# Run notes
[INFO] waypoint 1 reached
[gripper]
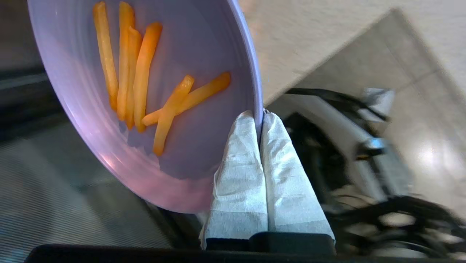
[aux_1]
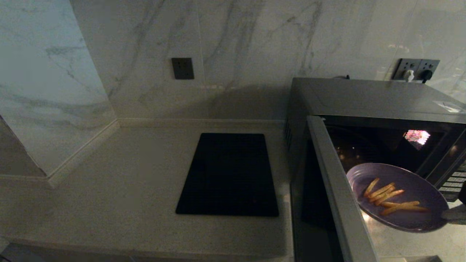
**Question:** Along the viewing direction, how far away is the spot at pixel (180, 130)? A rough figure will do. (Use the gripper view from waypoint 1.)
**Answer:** around 186mm

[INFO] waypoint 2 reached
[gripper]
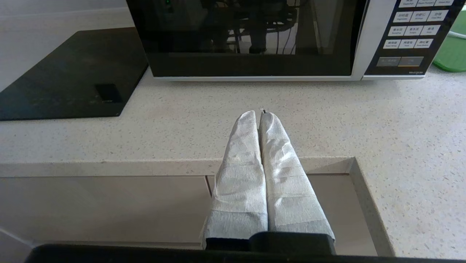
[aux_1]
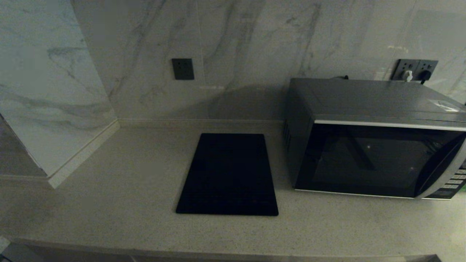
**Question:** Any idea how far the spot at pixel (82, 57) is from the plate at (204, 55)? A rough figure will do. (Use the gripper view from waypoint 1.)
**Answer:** around 117mm

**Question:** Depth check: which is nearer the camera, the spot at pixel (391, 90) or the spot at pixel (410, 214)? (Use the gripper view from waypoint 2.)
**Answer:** the spot at pixel (410, 214)

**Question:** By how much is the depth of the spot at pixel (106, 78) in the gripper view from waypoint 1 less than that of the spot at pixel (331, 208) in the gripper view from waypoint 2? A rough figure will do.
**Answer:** 214mm

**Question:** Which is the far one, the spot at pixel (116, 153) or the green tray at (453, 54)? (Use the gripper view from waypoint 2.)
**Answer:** the green tray at (453, 54)

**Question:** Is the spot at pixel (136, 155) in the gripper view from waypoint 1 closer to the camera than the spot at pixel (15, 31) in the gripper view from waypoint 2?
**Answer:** yep

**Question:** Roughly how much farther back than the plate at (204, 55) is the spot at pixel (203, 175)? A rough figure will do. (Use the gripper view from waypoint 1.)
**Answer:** around 32mm

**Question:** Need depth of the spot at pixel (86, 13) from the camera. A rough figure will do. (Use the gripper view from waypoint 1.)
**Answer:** around 174mm

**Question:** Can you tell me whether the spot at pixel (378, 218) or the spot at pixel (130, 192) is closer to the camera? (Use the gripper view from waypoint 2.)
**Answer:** the spot at pixel (378, 218)

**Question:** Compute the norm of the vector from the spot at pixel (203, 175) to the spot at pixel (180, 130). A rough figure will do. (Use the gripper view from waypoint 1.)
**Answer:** around 40mm

